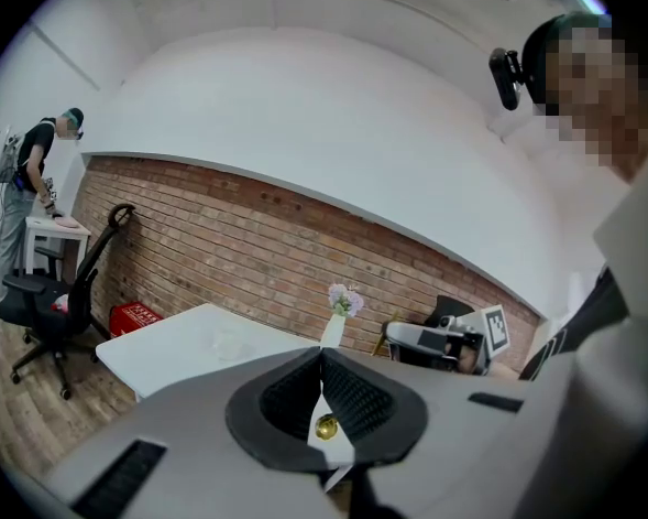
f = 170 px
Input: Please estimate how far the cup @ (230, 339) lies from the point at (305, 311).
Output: roughly 42.6 centimetres
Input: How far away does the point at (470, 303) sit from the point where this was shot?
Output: roughly 94.3 centimetres
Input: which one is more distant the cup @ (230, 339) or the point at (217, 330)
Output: the point at (217, 330)
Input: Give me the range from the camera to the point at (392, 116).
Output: roughly 75.3 centimetres
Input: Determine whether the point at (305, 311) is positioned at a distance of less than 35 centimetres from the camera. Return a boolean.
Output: false
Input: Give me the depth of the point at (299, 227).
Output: roughly 83.9 centimetres
